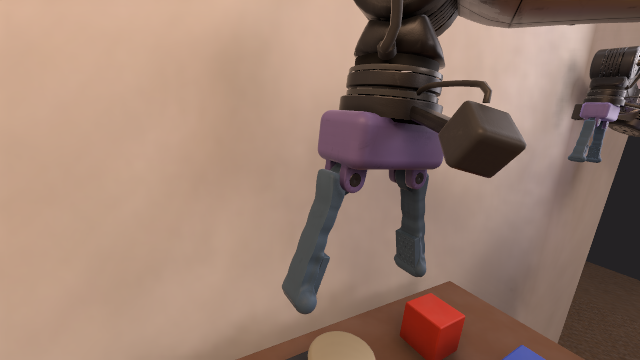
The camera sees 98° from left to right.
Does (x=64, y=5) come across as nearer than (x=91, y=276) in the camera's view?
Yes

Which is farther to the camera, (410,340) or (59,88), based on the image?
(410,340)

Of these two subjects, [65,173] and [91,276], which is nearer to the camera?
[65,173]

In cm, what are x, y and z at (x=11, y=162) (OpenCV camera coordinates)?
(-23.1, -1.3, 21.0)

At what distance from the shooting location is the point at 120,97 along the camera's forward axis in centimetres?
23.5

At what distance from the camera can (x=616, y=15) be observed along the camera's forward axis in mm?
139

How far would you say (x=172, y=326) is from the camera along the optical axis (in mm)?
306

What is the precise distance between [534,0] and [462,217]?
0.502 metres

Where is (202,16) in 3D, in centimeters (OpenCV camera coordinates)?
(-10.6, -14.7, 25.2)

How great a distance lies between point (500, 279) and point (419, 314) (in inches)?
22.88

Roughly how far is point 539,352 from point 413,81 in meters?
0.406

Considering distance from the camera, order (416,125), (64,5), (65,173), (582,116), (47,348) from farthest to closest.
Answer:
(582,116) > (47,348) > (65,173) > (64,5) > (416,125)

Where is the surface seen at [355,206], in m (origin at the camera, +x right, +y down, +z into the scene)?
(0.052, 0.039, 0.409)

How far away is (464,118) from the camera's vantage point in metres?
0.120

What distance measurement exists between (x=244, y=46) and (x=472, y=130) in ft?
0.789

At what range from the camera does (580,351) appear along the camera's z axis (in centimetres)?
150.2

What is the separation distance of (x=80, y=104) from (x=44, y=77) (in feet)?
0.085

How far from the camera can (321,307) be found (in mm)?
421

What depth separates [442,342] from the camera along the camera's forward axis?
0.317 m

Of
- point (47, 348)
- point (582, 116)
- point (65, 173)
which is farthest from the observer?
point (582, 116)

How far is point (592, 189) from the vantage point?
101.6 centimetres

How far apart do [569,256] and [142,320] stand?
4.526ft

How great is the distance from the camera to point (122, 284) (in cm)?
27.0
